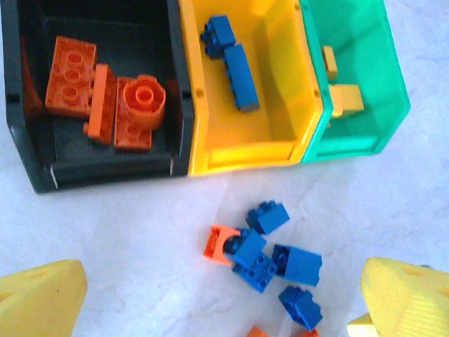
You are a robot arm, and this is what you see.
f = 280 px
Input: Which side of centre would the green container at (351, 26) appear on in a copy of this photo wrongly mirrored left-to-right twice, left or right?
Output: right
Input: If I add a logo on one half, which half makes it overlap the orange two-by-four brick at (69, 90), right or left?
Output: left
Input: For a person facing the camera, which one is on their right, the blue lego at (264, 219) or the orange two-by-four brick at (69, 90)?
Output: the orange two-by-four brick
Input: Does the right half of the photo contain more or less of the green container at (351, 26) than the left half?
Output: more
